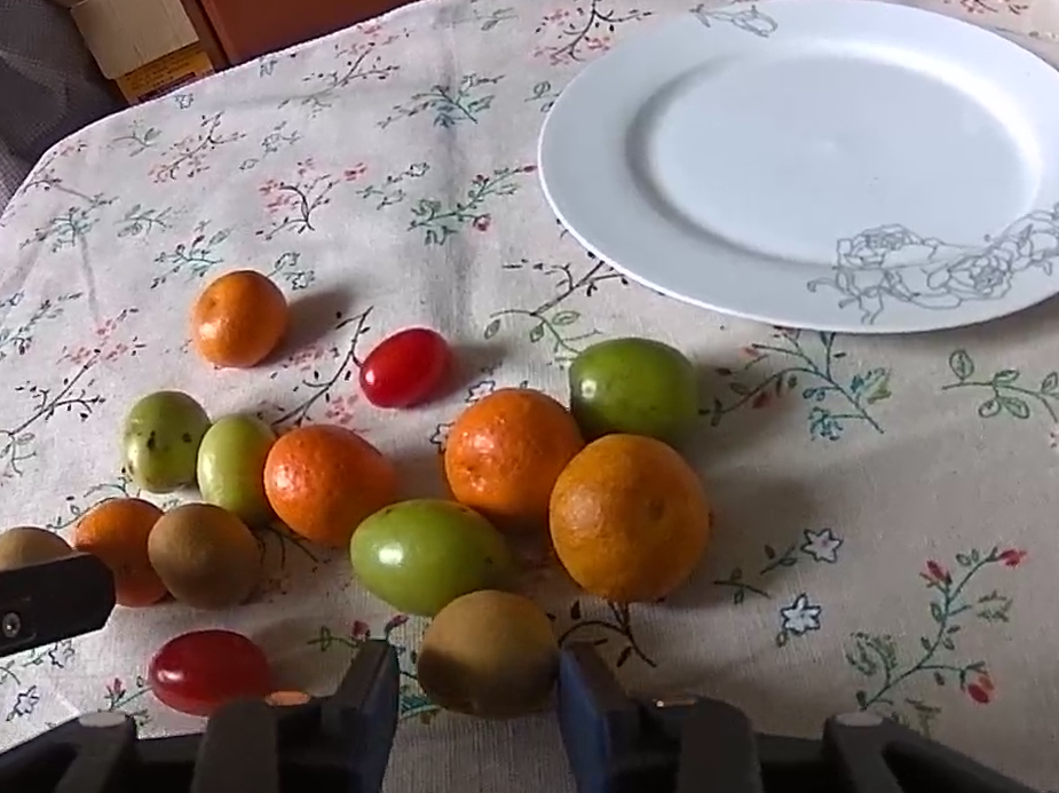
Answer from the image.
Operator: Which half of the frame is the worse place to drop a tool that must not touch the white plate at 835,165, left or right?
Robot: right
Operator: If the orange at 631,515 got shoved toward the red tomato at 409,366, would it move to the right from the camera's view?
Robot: no
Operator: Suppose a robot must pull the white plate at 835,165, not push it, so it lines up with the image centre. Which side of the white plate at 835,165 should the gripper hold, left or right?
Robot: left
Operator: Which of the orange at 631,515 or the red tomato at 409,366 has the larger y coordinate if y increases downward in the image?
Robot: the orange
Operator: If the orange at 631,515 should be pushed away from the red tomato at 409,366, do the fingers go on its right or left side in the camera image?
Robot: left
